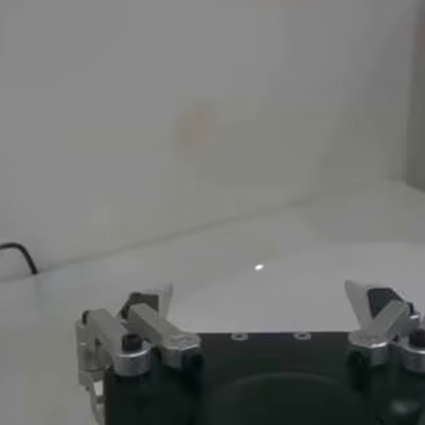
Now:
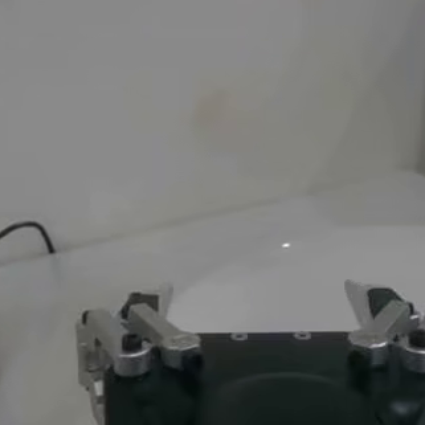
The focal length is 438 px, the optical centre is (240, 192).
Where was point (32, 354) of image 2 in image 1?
[7, 384]
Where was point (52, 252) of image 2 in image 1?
[34, 272]
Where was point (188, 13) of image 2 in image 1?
[168, 29]
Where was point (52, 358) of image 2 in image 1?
[27, 388]
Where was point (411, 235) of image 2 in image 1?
[395, 251]
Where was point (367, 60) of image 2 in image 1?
[350, 72]
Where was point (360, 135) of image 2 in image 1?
[346, 147]
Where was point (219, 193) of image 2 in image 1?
[203, 209]
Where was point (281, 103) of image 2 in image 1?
[264, 117]
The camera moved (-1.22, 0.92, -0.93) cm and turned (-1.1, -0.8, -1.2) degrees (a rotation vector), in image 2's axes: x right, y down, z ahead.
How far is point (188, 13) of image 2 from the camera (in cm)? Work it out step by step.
Match in image 1: (168, 29)
Lens distortion: small
Corrected for the turn = (168, 29) rotated by (1.1, 0.8, 1.2) degrees = (177, 18)
Parallax in x = 177 − 188 = -11 px
Pixels from centre = 177 − 240 = -63 px
Depth = (focal length × move right − pixels from centre × move ahead) ÷ parallax = (438 × (-1.22) − (-63) × (-0.93)) ÷ (-11) = (-534.36 − 58.59) ÷ (-11) = -592.95 ÷ (-11) = 53.9 cm
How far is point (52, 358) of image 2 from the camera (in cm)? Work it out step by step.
Match in image 1: (27, 388)
Lens distortion: small
Corrected for the turn = (27, 388) rotated by (1.1, 0.8, 1.2) degrees = (32, 372)
Parallax in x = 32 − 52 = -20 px
Pixels from centre = 32 − 240 = -208 px
Depth = (focal length × move right − pixels from centre × move ahead) ÷ parallax = (438 × (-1.22) − (-208) × (-0.93)) ÷ (-20) = (-534.36 − 193.44) ÷ (-20) = -727.8 ÷ (-20) = 36.4 cm
